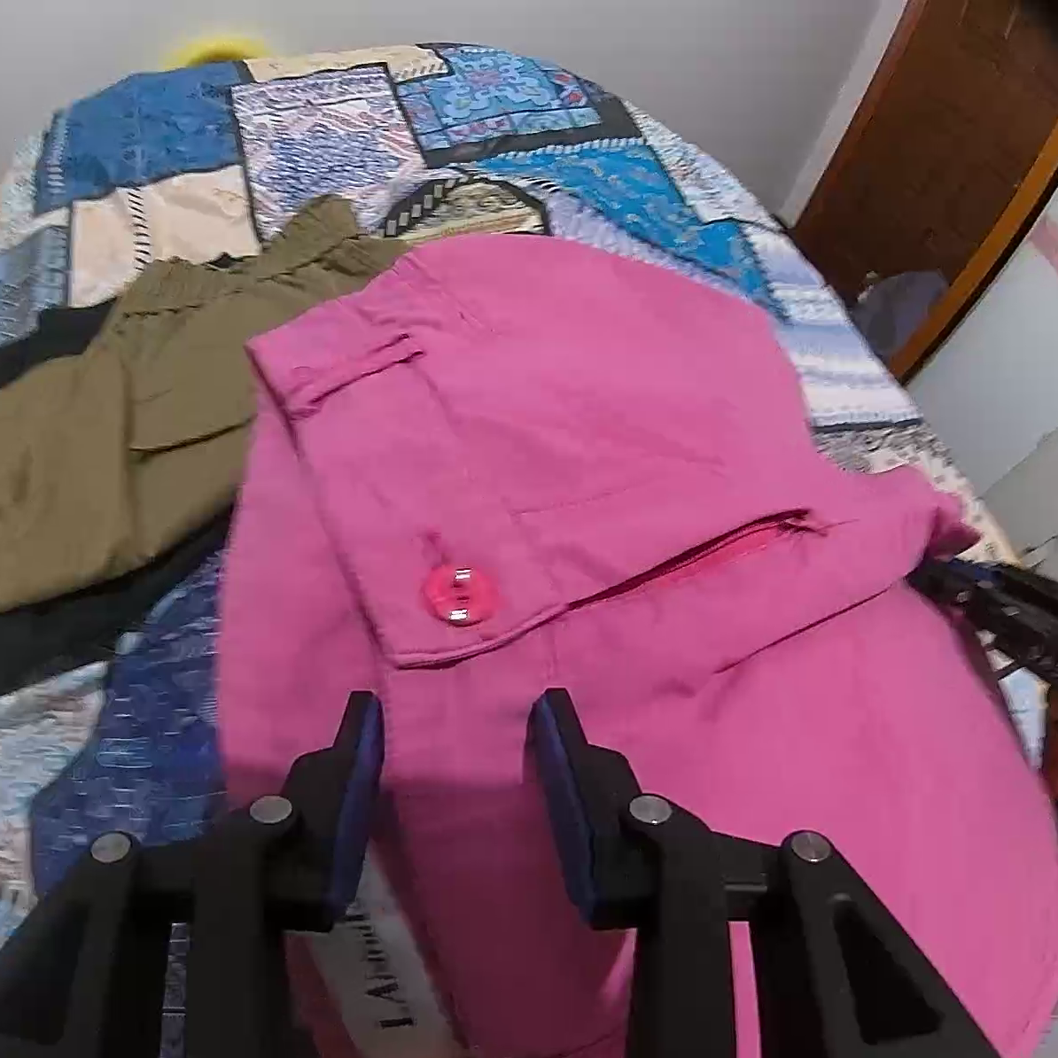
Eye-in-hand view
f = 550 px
The pink button located at (457, 594) appears at a camera distance of 12.0 cm.
Relative to the camera, the black garment located at (0, 654) sits at a depth of 17.8 cm.
Edge to edge, the pink button located at (457, 594) spans 1.6 cm.
From the black garment located at (0, 654) to the pink button located at (457, 594) it is 21.6 cm.
